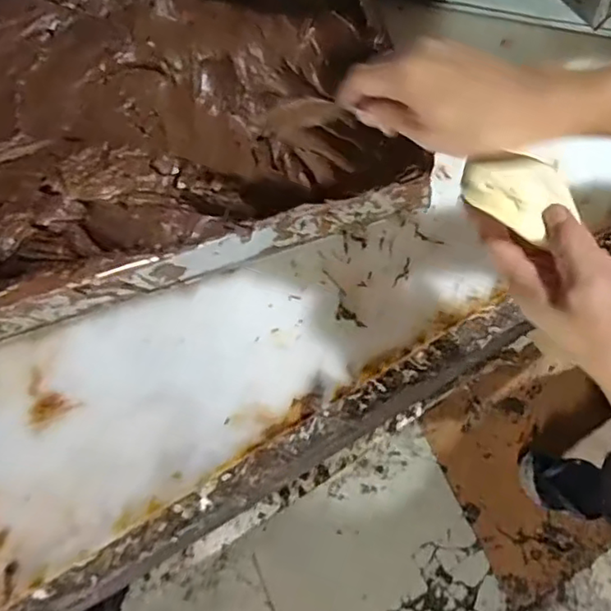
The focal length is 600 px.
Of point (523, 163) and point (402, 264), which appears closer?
point (523, 163)

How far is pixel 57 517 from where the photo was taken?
0.497 metres

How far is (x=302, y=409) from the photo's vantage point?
47.5 centimetres

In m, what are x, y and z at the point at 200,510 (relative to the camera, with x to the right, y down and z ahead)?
(-0.062, 0.132, 0.485)

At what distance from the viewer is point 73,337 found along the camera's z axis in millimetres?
531

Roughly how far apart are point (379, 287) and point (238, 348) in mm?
115

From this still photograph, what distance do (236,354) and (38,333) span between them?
15.4cm

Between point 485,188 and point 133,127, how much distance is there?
29.6 cm

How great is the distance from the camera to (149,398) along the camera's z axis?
0.508 meters

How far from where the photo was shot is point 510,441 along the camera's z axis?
1.334m

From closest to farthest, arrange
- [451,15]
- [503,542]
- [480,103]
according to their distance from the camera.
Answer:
1. [480,103]
2. [451,15]
3. [503,542]

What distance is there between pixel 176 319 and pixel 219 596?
1063 millimetres

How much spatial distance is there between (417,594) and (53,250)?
1103 mm

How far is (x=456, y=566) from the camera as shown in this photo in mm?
1311

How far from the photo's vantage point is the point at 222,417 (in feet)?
1.587

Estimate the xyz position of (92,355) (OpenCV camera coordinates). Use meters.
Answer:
(-0.150, 0.027, 0.526)

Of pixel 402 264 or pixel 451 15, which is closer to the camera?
pixel 402 264

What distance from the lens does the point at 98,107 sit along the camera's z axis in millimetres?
504

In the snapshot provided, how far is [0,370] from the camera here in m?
0.536

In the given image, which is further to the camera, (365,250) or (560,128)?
(365,250)

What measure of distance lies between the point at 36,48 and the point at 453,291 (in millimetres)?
410

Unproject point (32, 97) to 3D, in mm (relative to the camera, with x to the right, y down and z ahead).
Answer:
(-203, -169, 507)

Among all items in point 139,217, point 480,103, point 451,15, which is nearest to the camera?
point 480,103
